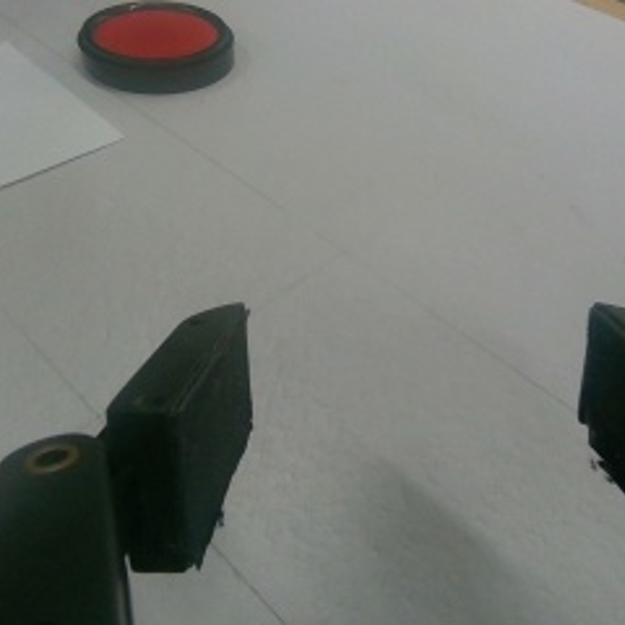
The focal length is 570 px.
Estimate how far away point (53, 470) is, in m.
0.06
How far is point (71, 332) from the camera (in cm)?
16.0
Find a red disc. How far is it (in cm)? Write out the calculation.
Position in the image: (147, 32)
Opposite edges: (95, 33), (217, 33)
Span in the image = 217 - 95 = 122 px
Actual span: about 5.4 cm
Depth = focal length * actual span / span in the image = 570 * 5.4 / 122 = 25.2 cm
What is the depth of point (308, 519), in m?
0.13
